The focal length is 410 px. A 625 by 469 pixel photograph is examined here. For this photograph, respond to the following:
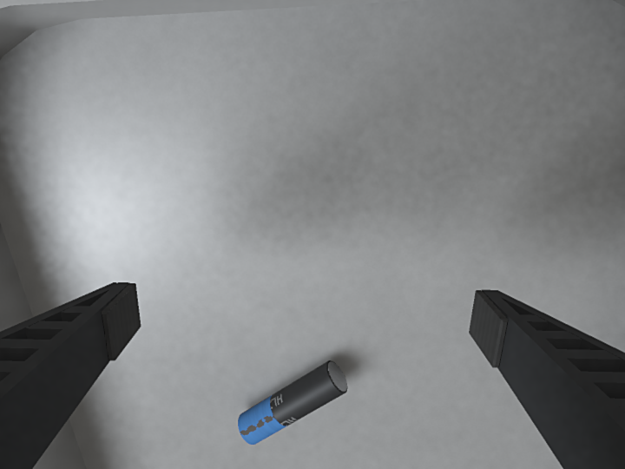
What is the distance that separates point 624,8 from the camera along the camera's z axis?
120 mm

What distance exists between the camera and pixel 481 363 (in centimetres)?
17.0

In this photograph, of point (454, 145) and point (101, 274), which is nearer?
point (454, 145)

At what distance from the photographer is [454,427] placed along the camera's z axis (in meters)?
0.184

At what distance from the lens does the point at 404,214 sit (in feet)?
0.484

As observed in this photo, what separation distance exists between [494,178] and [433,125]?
0.029 metres

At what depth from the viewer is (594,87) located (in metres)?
0.128

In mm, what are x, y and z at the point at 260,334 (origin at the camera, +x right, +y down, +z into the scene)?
(-22, 42, 171)

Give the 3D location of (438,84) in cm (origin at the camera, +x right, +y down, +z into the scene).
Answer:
(4.0, -4.8, 13.0)

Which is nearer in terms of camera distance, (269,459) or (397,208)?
(397,208)

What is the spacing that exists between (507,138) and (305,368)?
0.393ft

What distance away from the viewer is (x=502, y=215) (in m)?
0.146

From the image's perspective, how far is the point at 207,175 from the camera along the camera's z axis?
14.6cm

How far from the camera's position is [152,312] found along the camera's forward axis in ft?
0.558

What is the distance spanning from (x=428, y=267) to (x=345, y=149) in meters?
0.055

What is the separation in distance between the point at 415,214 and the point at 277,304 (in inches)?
2.56
